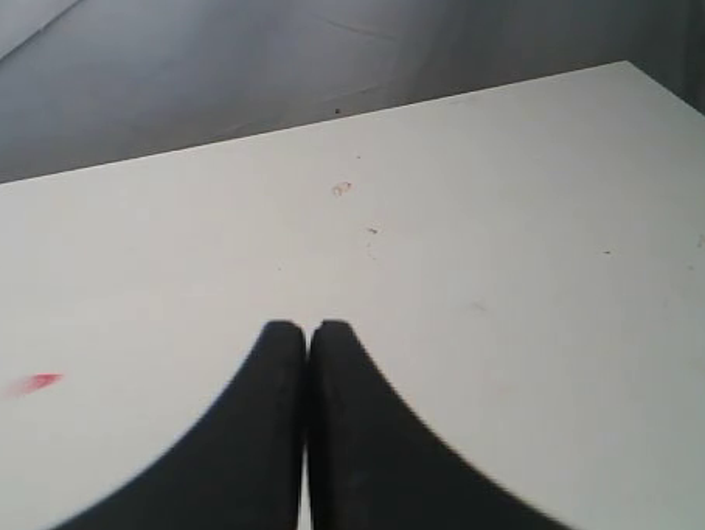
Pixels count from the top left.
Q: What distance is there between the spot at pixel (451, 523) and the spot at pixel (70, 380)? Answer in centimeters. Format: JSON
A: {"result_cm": 41.9}
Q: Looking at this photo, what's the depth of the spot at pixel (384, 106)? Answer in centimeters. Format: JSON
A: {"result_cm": 96.3}
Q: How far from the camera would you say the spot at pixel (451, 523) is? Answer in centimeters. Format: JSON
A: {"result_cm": 6.6}
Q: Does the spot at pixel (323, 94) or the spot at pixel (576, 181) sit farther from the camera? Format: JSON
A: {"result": "spot at pixel (323, 94)"}
